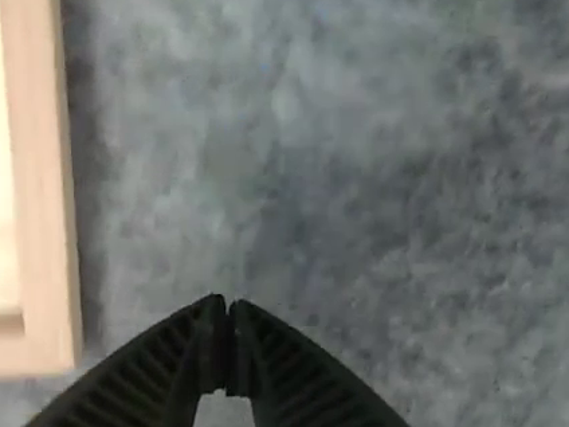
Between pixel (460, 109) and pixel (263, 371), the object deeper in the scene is pixel (460, 109).
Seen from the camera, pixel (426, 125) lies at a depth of 0.14 m.
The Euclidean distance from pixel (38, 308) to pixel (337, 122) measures 0.08 m.
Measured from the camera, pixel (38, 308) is 0.13 m away.
